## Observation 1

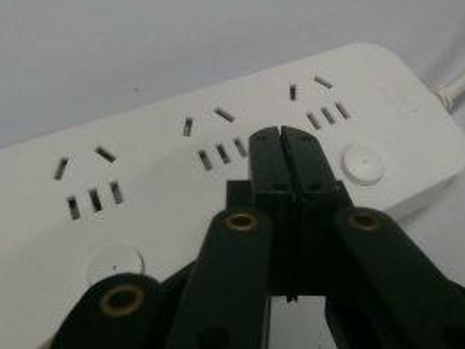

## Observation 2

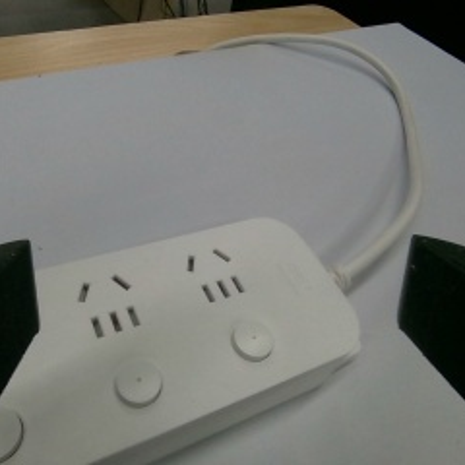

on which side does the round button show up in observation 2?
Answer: Left.
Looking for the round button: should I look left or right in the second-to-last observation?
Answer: Right.
